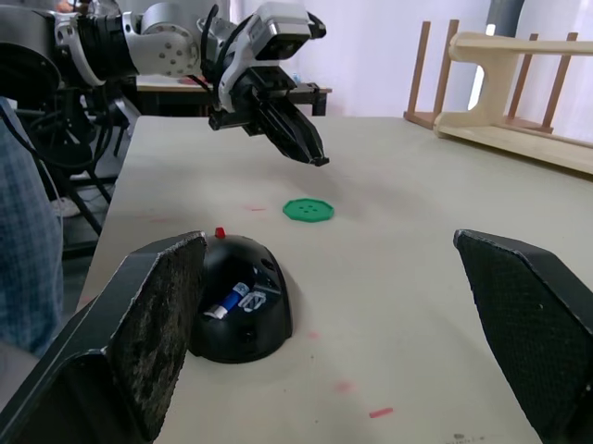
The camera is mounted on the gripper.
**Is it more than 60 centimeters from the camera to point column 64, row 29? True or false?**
False.

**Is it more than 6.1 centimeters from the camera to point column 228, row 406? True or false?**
True.

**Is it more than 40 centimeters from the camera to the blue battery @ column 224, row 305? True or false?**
False.

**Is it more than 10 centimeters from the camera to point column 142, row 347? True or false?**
False.

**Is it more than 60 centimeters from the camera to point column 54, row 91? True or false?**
False.

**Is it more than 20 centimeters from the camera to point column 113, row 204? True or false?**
True.

